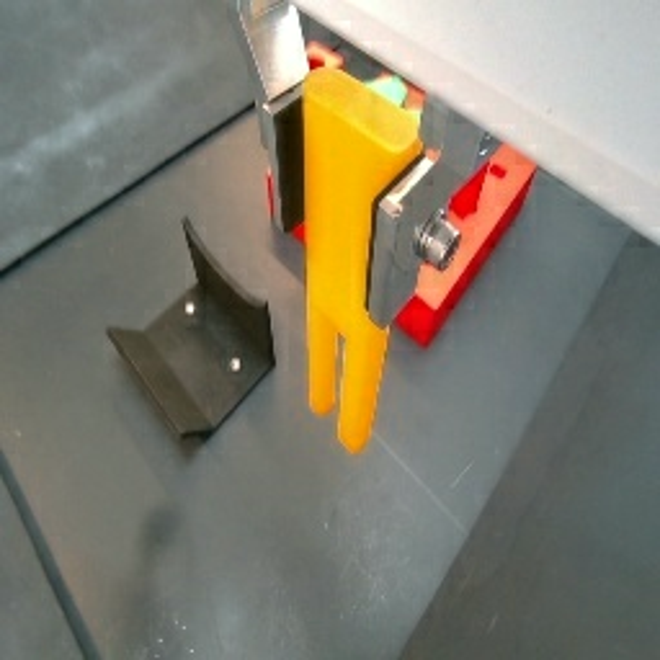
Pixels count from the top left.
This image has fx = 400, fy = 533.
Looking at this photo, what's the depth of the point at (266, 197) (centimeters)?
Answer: ~52.0 cm
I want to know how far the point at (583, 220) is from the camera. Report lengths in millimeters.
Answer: ~504 mm
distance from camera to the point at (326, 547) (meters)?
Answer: ~0.328 m
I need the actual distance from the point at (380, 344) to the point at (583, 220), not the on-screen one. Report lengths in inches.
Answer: ~18.4 in
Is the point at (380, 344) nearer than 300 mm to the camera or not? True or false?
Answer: true
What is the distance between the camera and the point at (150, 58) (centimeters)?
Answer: ~53.7 cm
